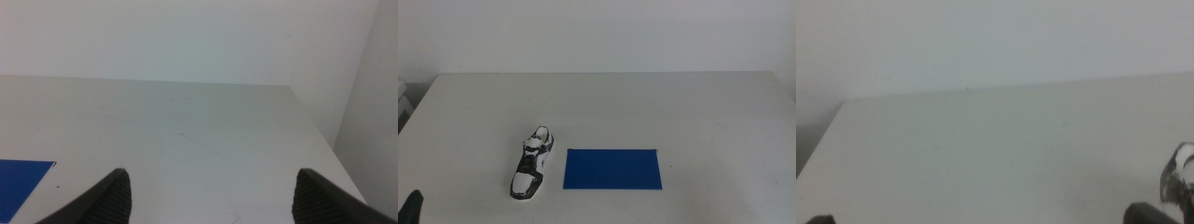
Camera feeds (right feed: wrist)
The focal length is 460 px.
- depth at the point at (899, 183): 18.4 inches
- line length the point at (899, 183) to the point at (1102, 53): 13.4 inches
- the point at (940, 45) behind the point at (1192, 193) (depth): 13.1 inches
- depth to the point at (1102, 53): 25.6 inches
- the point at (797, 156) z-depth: 28.0 inches
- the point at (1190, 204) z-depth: 12.0 inches
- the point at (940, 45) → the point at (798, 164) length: 11.9 inches
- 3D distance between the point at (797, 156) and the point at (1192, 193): 23.4 inches
